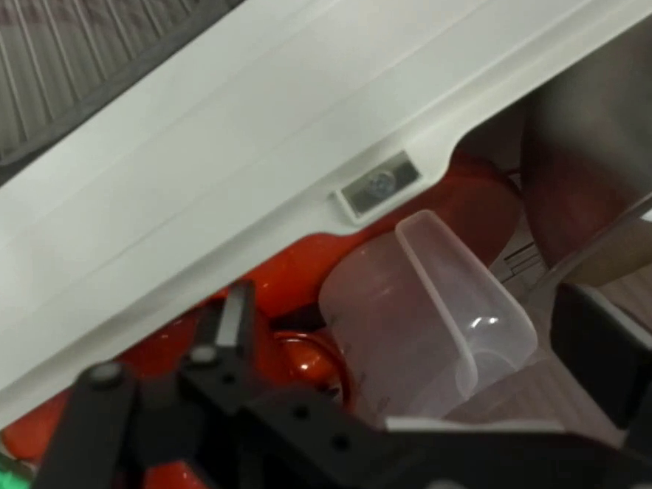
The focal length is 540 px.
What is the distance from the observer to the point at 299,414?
90mm

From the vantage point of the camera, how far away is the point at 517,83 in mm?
131

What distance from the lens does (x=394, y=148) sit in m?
0.133

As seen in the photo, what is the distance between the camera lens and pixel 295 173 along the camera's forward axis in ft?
0.438

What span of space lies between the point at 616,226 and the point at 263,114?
0.103m

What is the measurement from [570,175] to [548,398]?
0.236m

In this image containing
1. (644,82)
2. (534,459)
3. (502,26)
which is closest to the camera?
(534,459)

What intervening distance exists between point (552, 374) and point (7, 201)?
1.144ft

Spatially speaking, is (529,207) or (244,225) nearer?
(244,225)

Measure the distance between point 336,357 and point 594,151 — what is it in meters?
0.150

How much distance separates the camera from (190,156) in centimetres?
14.3

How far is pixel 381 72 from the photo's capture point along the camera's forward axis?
0.438 feet

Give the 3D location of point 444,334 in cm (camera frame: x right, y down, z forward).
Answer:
(4.4, 3.4, 20.6)

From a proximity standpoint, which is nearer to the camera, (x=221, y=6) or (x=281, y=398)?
(x=281, y=398)

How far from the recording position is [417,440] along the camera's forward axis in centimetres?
9.1

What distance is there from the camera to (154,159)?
0.479 feet

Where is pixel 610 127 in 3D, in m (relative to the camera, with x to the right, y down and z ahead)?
(0.087, -0.036, 0.171)

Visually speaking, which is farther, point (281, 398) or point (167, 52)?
point (167, 52)

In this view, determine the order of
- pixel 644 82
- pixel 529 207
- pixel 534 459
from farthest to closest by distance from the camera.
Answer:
1. pixel 529 207
2. pixel 644 82
3. pixel 534 459

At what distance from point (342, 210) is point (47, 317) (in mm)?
87

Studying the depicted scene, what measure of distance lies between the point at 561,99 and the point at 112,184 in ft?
0.509

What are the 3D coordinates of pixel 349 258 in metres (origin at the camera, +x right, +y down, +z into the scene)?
(0.011, 0.006, 0.256)

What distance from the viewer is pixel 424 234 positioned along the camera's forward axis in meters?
0.208
